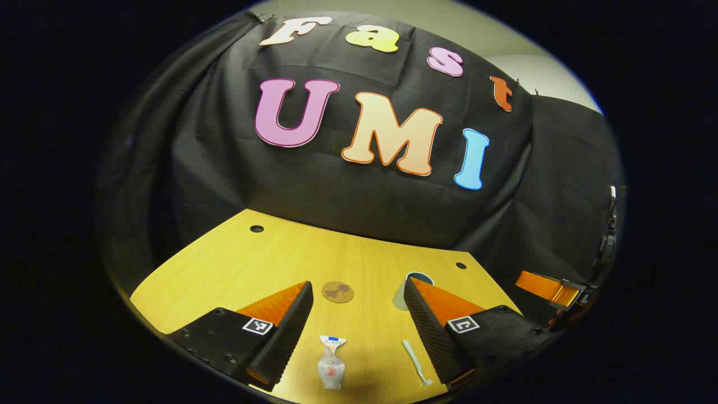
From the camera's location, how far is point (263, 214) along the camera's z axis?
2.331 feet

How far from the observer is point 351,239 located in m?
0.716

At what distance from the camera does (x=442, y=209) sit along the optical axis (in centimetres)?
71.2

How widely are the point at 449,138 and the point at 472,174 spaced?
20.2 cm

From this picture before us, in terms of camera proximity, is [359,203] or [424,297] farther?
[359,203]

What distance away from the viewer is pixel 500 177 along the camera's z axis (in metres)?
0.650

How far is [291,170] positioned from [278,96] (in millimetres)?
344

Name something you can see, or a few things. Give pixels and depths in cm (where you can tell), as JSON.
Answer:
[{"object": "cup", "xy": [400, 298]}, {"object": "wooden desktop", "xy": [236, 263], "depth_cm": 38.4}, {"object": "pale toothbrush", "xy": [415, 362]}, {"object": "round brown coaster", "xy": [337, 292], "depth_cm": 40.9}, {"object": "small toothpaste tube", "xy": [332, 362]}]

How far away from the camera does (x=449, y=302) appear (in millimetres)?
95

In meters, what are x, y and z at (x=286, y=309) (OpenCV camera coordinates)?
(-0.045, 0.073, 0.088)

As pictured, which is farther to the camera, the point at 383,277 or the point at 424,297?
the point at 383,277

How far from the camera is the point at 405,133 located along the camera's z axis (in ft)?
1.958

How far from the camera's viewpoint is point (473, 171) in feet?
2.112

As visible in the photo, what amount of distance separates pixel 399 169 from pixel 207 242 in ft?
2.403

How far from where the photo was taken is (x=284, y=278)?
0.405 m

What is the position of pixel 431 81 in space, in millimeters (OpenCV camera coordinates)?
(293, -576, 512)

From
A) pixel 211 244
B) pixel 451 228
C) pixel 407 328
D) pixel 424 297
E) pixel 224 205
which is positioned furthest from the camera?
pixel 451 228

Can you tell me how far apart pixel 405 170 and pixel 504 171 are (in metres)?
0.524
